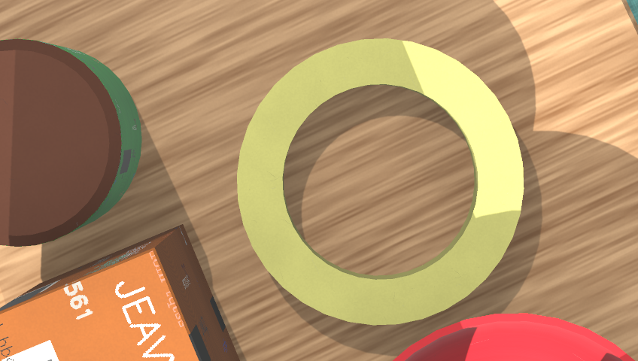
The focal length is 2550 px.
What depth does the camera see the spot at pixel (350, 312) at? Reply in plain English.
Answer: I'd say 99.2 centimetres.
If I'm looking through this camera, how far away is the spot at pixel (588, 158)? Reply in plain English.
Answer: Estimated at 101.4 centimetres.
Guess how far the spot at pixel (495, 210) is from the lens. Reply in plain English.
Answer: The spot at pixel (495, 210) sits about 99.1 centimetres away.
